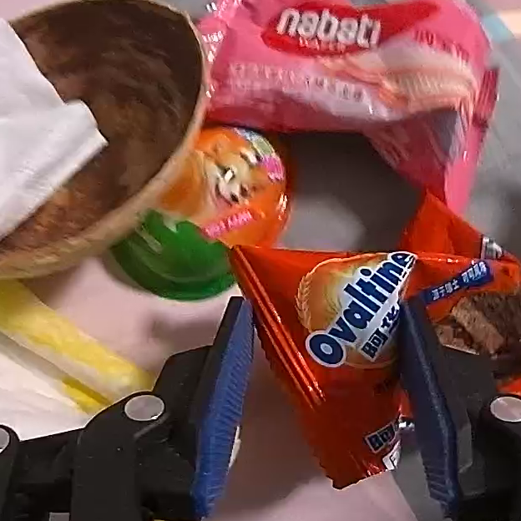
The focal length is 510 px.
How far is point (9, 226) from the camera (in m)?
0.112
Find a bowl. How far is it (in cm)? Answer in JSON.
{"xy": [128, 56], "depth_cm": 15.9}
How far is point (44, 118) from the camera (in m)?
0.120
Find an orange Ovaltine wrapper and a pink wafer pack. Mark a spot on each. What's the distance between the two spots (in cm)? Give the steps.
Orange Ovaltine wrapper: at (328, 312), depth ≈ 10.9 cm
Pink wafer pack: at (402, 74), depth ≈ 16.2 cm
Difference across the image ≈ 6.8 cm
Depth difference = 16.2 - 10.9 = 5.3 cm
Straight-line distance = sqrt(difference across the image^2 + depth difference^2) = sqrt(6.8^2 + 5.3^2) = 8.6 cm
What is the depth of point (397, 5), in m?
0.177
